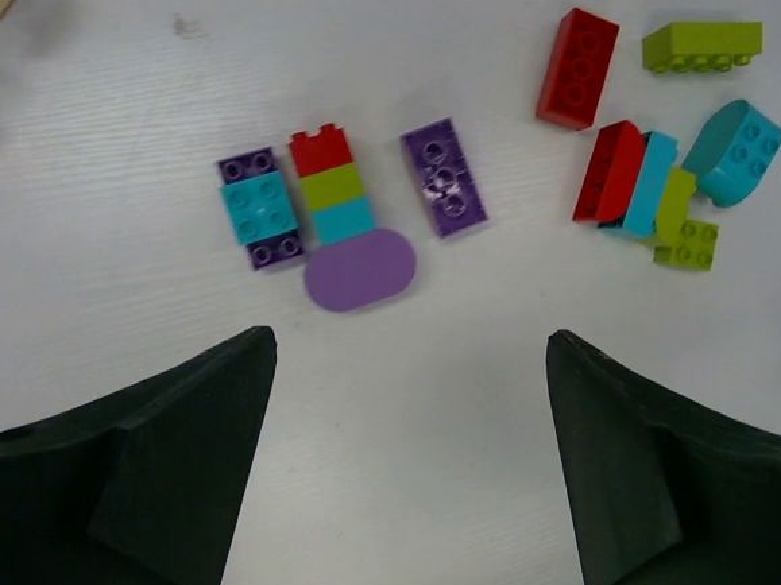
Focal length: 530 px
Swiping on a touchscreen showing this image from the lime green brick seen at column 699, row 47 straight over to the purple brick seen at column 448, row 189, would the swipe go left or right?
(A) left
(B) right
A

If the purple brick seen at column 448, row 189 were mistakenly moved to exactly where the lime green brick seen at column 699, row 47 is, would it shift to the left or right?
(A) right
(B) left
A

